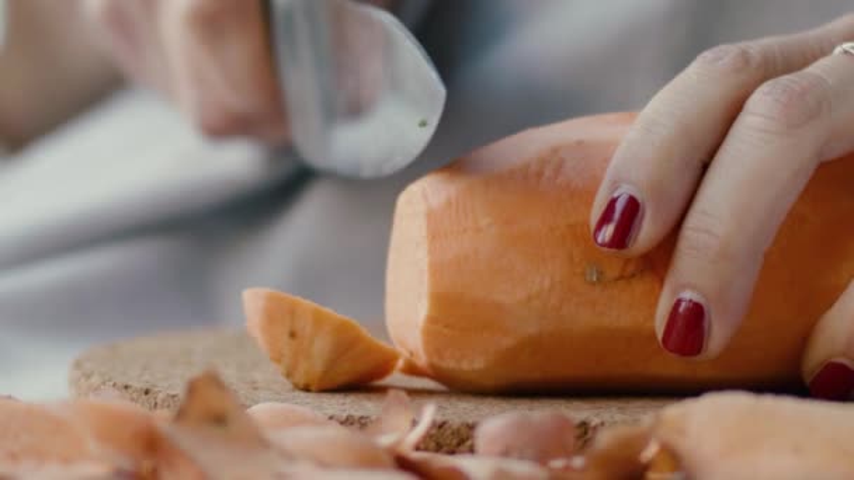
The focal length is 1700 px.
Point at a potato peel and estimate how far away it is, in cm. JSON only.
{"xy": [315, 343], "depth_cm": 35.3}
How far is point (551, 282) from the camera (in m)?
0.35
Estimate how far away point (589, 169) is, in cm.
35.5
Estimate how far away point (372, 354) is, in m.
0.36
